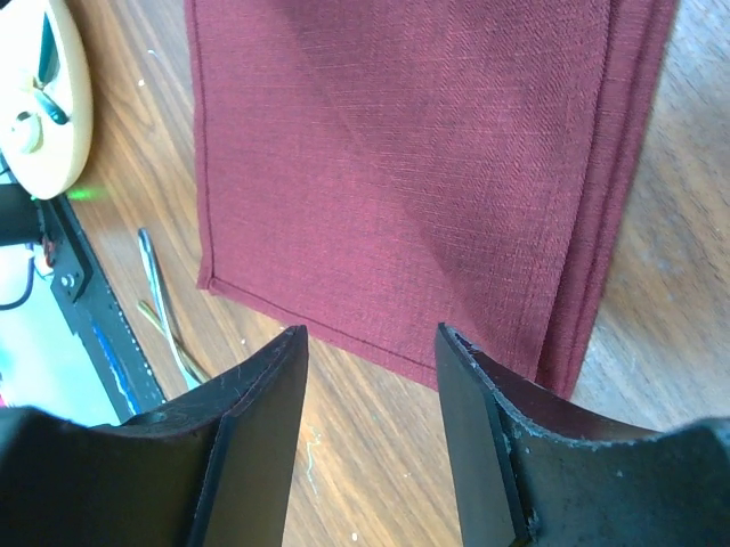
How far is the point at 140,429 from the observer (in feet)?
0.21

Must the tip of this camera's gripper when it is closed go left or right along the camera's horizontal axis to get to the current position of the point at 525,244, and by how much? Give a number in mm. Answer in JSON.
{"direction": "right", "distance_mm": 62}

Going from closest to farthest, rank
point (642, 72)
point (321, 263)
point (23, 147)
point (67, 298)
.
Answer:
1. point (642, 72)
2. point (321, 263)
3. point (23, 147)
4. point (67, 298)

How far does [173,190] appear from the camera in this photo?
0.33 meters

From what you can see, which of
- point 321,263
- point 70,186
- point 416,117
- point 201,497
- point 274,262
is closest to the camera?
point 201,497

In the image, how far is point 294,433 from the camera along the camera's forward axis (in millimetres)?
126

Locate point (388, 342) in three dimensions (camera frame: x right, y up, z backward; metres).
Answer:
(0.007, -0.032, -0.235)

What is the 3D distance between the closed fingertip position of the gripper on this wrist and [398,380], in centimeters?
10.0

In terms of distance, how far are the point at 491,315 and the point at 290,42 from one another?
0.558 feet

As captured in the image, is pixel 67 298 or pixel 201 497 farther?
pixel 67 298

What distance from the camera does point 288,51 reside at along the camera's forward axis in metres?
0.23

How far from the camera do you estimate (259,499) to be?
0.09 meters

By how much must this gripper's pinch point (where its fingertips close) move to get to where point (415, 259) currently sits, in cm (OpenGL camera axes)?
(2.1, 2.8, -6.4)

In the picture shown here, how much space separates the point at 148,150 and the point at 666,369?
1.169 ft

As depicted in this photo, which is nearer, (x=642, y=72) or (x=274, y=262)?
(x=642, y=72)

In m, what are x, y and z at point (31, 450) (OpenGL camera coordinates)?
(-0.027, -0.013, -0.035)

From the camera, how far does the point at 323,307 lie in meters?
0.26

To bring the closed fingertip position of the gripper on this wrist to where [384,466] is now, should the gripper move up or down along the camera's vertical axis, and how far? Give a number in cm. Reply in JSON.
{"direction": "down", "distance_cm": 9.2}

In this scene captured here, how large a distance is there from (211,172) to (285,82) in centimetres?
8.8

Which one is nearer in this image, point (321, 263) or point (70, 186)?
point (321, 263)

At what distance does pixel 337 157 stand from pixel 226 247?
11.7cm

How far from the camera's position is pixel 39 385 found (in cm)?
64.2

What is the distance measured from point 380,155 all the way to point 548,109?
7.8cm

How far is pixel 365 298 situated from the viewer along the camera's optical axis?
9.38 inches

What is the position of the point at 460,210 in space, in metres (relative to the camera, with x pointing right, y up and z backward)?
(0.037, 0.030, -0.194)

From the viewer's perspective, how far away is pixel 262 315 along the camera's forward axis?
0.987ft
